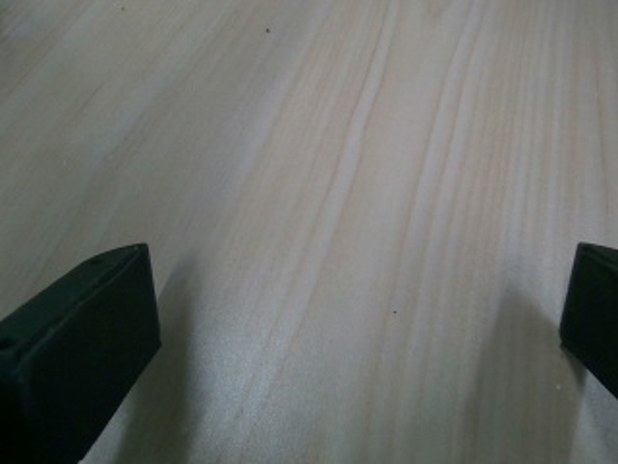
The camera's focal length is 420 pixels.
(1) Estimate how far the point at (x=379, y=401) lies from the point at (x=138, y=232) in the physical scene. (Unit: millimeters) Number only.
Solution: 73
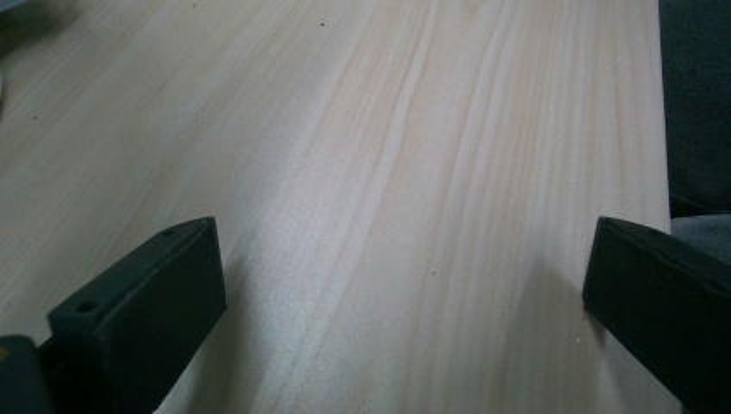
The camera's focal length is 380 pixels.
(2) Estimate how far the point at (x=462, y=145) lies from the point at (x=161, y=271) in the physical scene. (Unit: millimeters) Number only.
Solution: 93
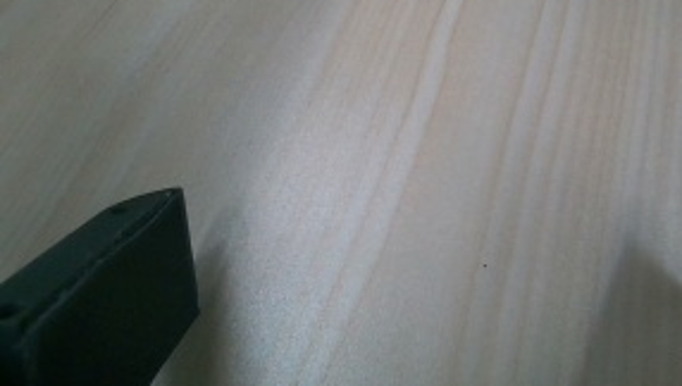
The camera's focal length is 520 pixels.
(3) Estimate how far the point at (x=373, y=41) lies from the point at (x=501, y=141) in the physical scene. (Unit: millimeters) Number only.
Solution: 40
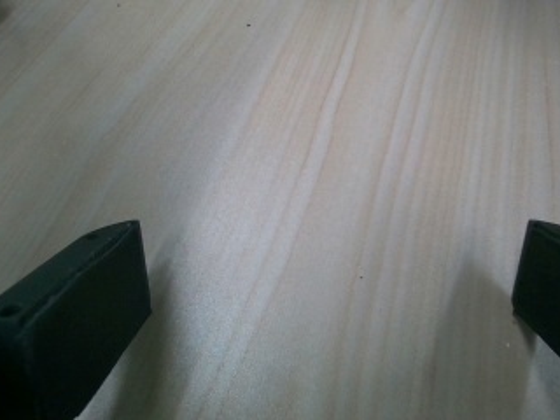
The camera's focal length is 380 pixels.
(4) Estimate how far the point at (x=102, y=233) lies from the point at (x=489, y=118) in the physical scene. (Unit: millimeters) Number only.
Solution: 122
